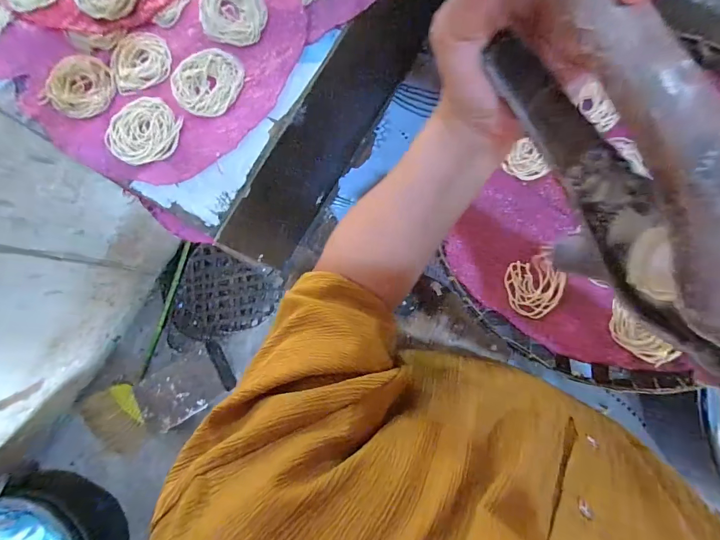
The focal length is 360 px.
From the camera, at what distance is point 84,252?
1.06 metres

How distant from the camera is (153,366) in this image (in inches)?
55.53

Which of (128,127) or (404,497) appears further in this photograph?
(128,127)

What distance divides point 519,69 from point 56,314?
4.592ft

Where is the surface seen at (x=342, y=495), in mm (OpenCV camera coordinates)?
(-9, 109, 172)

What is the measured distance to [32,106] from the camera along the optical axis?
415 millimetres

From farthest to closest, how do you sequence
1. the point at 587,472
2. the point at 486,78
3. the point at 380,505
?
the point at 587,472
the point at 486,78
the point at 380,505

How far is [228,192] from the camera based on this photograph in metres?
0.38

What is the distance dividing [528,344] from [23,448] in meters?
1.81

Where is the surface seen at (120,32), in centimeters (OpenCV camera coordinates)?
(-27.1, -26.9, 40.3)

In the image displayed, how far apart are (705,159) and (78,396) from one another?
185.1 centimetres

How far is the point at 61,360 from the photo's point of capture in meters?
1.21

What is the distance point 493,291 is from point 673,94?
249 millimetres

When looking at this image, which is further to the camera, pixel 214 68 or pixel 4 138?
pixel 4 138

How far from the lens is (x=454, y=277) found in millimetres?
368

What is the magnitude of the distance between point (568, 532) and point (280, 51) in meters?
0.48

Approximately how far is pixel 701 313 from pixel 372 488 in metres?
0.17

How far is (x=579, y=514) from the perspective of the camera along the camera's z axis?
8.16 inches

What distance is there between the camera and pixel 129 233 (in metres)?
1.20

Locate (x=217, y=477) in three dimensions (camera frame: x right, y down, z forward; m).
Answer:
(-0.068, 0.099, 0.170)

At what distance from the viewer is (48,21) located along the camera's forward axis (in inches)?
16.24

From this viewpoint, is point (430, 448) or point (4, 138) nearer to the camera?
point (430, 448)

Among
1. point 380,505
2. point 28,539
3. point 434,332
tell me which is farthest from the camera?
point 28,539
